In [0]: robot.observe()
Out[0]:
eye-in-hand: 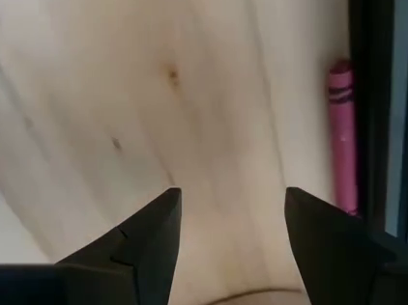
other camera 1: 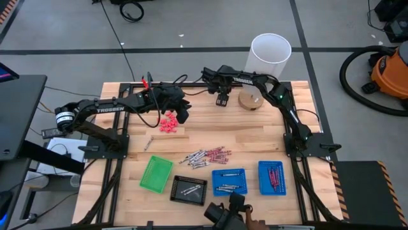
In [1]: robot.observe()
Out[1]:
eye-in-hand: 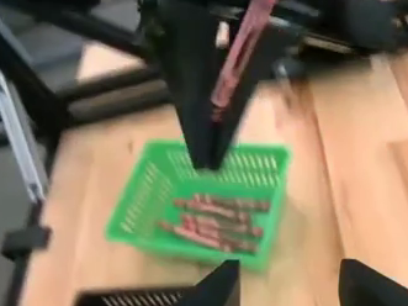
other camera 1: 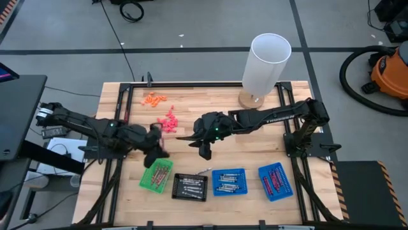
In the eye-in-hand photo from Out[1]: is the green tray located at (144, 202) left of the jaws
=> yes
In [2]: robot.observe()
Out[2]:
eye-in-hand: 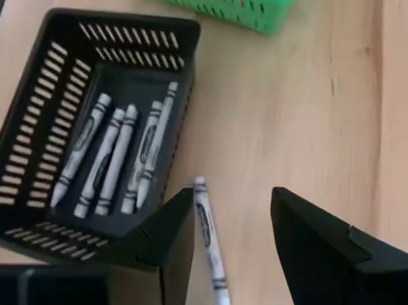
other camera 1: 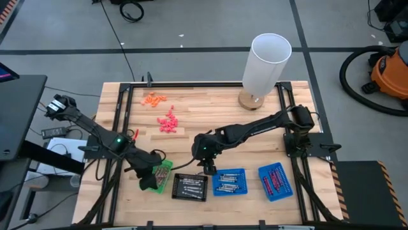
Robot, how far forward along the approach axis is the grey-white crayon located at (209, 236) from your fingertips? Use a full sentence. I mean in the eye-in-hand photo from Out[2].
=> The approach depth from the fingertips to the grey-white crayon located at (209, 236) is about 73 millimetres.
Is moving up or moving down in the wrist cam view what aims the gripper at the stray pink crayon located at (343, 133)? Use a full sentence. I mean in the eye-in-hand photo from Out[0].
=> To point straight at the stray pink crayon located at (343, 133), the robot's hand shifts in its camera picture up.
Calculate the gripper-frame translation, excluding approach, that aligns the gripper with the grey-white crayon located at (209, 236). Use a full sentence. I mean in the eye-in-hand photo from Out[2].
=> The sideways and vertical offset from the gripper's axis to the grey-white crayon located at (209, 236) is 9 millimetres left and 71 millimetres down.
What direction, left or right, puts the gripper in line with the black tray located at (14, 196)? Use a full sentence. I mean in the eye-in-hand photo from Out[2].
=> Relative to the gripper, the black tray located at (14, 196) is on the left.
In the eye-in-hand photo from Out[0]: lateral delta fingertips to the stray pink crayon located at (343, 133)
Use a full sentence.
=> Lining my fingers up with the stray pink crayon located at (343, 133) takes a sideways move of 40 millimetres right.
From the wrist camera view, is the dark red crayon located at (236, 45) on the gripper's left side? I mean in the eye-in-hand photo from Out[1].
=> yes
